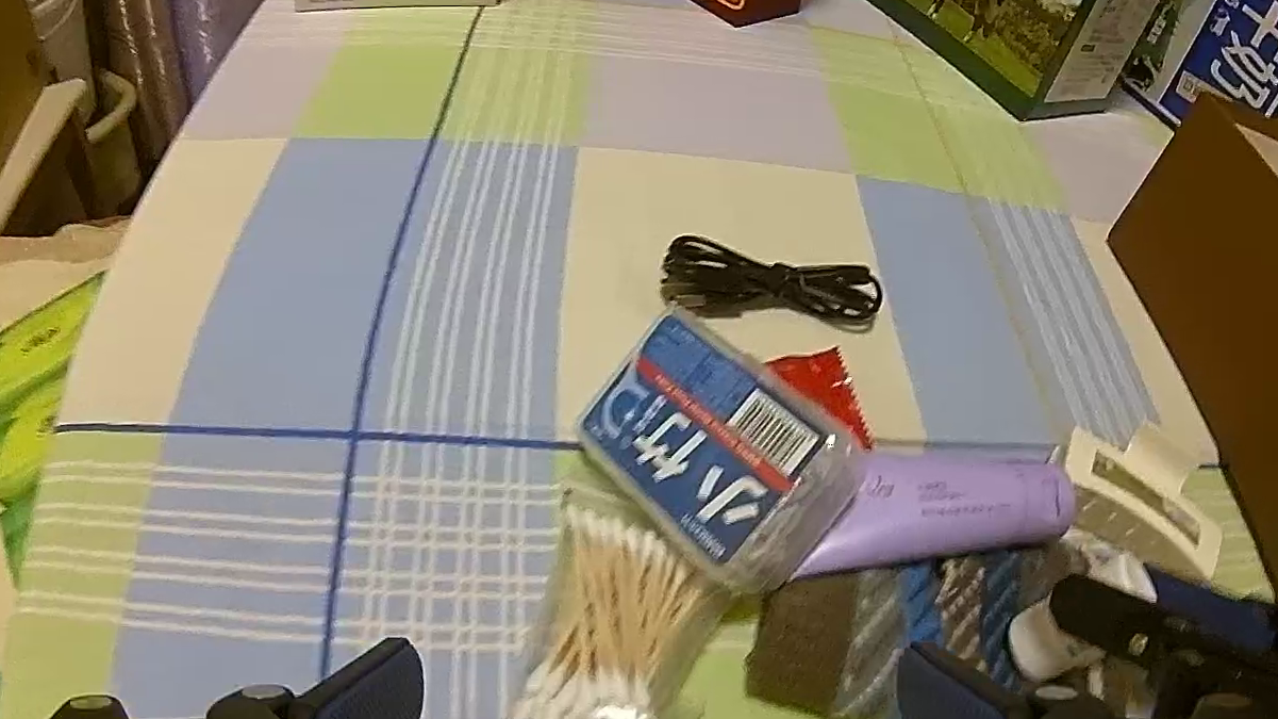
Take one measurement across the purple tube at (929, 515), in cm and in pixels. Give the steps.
Actual span ≈ 3.5 cm
Endpoints: (919, 450), (936, 556)
Span in pixels = √((936 - 919)² + (556 - 450)²) = 107 px
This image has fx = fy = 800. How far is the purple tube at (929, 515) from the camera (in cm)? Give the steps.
Depth = focal length × actual span / span in pixels = 800 × 3.5 / 107 = 26.2 cm
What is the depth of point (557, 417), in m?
0.280
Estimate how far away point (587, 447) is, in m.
0.255
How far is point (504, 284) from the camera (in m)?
0.309
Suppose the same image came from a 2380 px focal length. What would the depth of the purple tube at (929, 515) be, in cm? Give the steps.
Depth = focal length × actual span / span in pixels = 2380 × 3.5 / 107 = 77.9 cm
